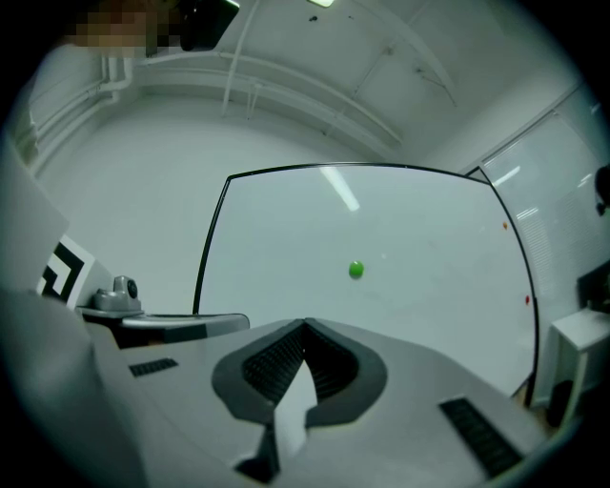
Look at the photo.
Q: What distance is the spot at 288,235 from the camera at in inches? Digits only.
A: 13.3
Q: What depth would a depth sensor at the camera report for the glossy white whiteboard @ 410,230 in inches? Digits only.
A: 12.6
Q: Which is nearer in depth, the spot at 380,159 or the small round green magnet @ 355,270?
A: small round green magnet @ 355,270
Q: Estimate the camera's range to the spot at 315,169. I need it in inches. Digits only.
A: 16.8
